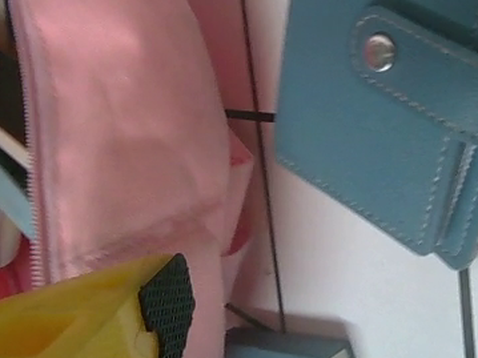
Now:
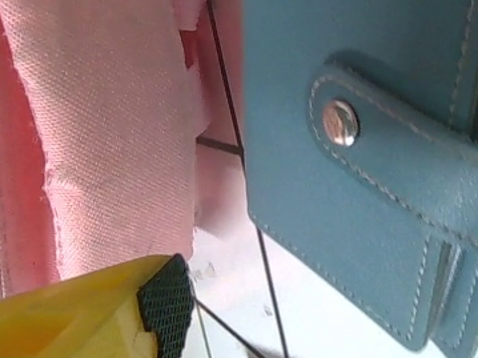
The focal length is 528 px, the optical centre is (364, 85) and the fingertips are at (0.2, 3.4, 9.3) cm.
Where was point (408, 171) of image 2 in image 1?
[434, 85]
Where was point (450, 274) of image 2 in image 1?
[461, 177]
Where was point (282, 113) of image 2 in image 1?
[324, 53]
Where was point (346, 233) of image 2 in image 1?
[370, 157]
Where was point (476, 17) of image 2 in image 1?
out of view
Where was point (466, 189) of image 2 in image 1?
out of view
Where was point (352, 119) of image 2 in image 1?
[390, 48]
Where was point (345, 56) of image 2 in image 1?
out of view
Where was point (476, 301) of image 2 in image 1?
out of view
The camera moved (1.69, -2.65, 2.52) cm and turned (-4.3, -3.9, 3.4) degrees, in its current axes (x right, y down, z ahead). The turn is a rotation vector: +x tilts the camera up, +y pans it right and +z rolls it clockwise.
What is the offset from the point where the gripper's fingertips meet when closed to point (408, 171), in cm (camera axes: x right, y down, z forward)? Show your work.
In image 1: (434, 85)
Lens distortion: small
Corrected for the turn = (434, 85) rotated by (4.3, 3.9, -3.4) degrees = (470, 40)
Parallax in y = 40 − 171 = -131 px
Pixels from centre = 40 − 85 = -45 px
Depth = (focal length × move down − pixels from centre × move ahead) ÷ parallax = (528 × (-2.65) − (-45) × 2.52) ÷ (-131) = (-1399.2 − (-113.4)) ÷ (-131) = -1285.8 ÷ (-131) = 9.8 cm
Right of the camera = (x − centre x) × depth ÷ focal length = (408 − 364) × 9.8 ÷ 528 = 0.8 cm
Down from the camera = (y − centre y) × depth ÷ focal length = (171 − 85) × 9.8 ÷ 528 = 1.6 cm
From the fingertips = (right, down, depth) − fingertips = (0.8, 1.6, 9.8) − (0.2, 3.4, 9.3) = (0.6, -1.8, 0.5) cm
Would the fingertips close on that exact spot? maybe
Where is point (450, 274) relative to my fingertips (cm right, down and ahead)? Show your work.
In image 1: (461, 177)
Lens distortion: small
Corrected for the turn = (461, 177) rotated by (4.3, 3.9, -3.4) degrees = (502, 131)
Parallax in y = 131 − 274 = -143 px
Pixels from centre = 131 − 85 = 46 px
Depth = (focal length × move down − pixels from centre × move ahead) ÷ parallax = (528 × (-2.65) − 46 × 2.52) ÷ (-143) = (-1399.2 − 115.92) ÷ (-143) = -1515.12 ÷ (-143) = 10.6 cm
Right of the camera = (x − centre x) × depth ÷ focal length = (450 − 364) × 10.6 ÷ 528 = 1.7 cm
Down from the camera = (y − centre y) × depth ÷ focal length = (274 − 85) × 10.6 ÷ 528 = 3.8 cm
From the fingertips = (right, down, depth) − fingertips = (1.7, 3.8, 10.6) − (0.2, 3.4, 9.3) = (1.5, 0.4, 1.3) cm
Would the fingertips close on that exact spot? maybe
